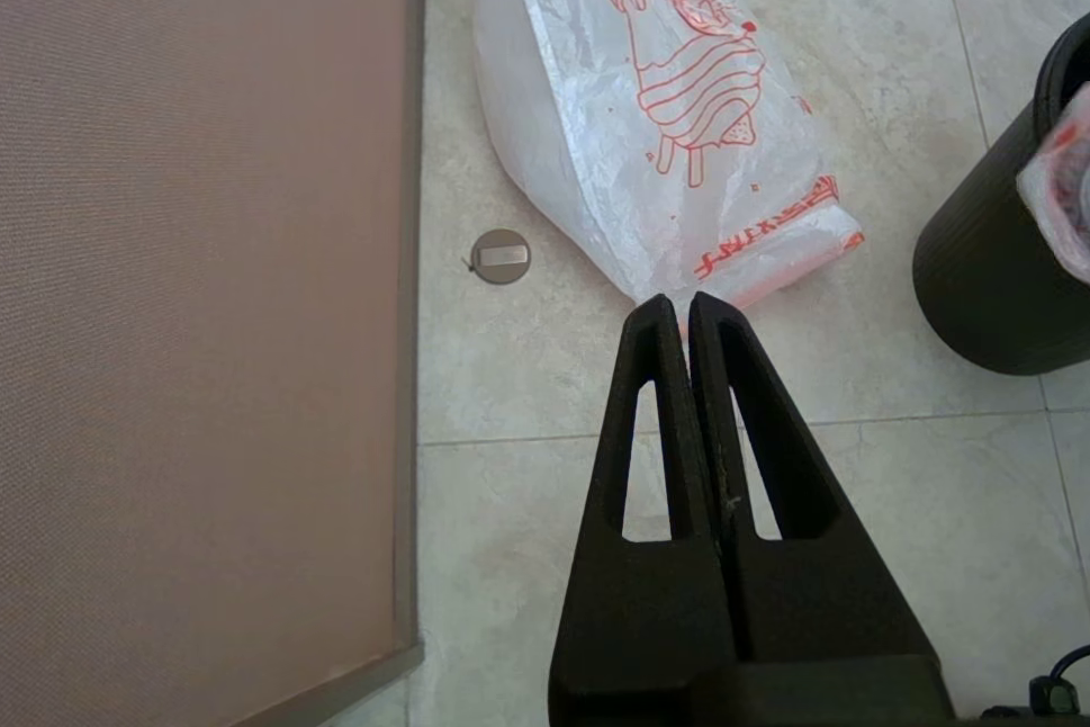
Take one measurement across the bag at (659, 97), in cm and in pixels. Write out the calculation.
Real size ≈ 28.3 cm
Edge pixels: (513, 179), (767, 38)
Apparent size = √((767 − 513)² + (179 − 38)²) = 291 px
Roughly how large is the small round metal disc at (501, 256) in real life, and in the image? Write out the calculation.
Real size ≈ 5.7 cm
Edge pixels: (471, 256), (529, 256)
Apparent size = 529 − 471 = 58 px
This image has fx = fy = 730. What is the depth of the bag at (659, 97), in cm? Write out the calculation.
Depth = focal length × real size / apparent size = 730 × 28.3 / 291 = 71.0 cm
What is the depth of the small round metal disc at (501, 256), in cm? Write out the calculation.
Depth = focal length × real size / apparent size = 730 × 5.7 / 58 = 71.7 cm
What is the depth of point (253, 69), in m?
0.438
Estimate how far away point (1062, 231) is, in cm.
45.4
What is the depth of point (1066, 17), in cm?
88.1
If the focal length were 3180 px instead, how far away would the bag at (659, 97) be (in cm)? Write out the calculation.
Depth = focal length × real size / apparent size = 3180 × 28.3 / 291 = 309.3 cm
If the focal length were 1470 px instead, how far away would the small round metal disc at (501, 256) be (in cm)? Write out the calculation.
Depth = focal length × real size / apparent size = 1470 × 5.7 / 58 = 144.5 cm
